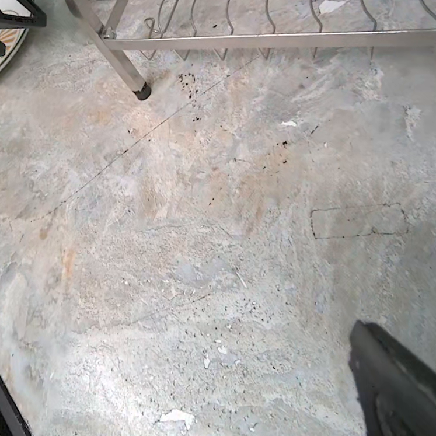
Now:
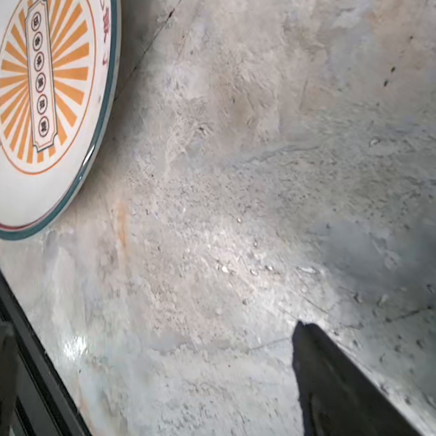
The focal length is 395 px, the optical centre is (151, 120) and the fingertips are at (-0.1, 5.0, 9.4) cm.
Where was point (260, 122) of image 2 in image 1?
[158, 212]
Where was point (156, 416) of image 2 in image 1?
[65, 372]
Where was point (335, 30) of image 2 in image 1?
[196, 178]
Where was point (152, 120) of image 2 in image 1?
[102, 202]
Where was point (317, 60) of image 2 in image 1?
[187, 189]
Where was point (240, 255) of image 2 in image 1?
[135, 275]
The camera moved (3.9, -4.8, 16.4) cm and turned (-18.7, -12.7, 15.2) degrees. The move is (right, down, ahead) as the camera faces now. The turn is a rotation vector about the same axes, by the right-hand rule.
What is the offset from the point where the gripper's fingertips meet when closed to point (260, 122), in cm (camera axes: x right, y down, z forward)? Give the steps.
Same point in image 1: (158, 212)
Lens distortion: small, but non-square pixels can throw off triangulation
Estimated depth ≈ 15.2 cm
Right of the camera = (x - centre x) × depth / focal length = (260 - 151) × 15.2 / 395 = 4.2 cm
Down from the camera = (y - centre y) × depth / focal length = (122 - 120) × 15.2 / 395 = 0.1 cm
Offset = (right, down, depth) - fingertips = (4.2, 0.1, 15.2) - (-0.1, 5.0, 9.4) = (4.3, -4.9, 5.8) cm
Would closing now pinch that exact spot? no
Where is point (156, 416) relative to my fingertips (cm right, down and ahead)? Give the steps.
Same point in image 1: (65, 372)
Lens distortion: small
With the camera's turn undone = (65, 372) rotated by (18.7, 12.7, -15.2) degrees = (203, 218)
Parallax in y = 218 - 416 = -198 px
Pixels from centre = 218 - 120 = 98 px
Depth = (focal length × move down - pixels from centre × move ahead) / parallax = (395 × (-4.8) - 98 × 16.4) / (-198) = (-1896 - 1607.2) / (-198) = -3503.2 / (-198) = 17.7 cm
Right of the camera ≈ 0.2 cm
Down from the camera ≈ 12.4 cm
Offset = (right, down, depth) - fingertips = (0.2, 12.4, 17.7) - (-0.1, 5.0, 9.4) = (0.3, 7.4, 8.3) cm
Would closing now pinch that exact spot? no
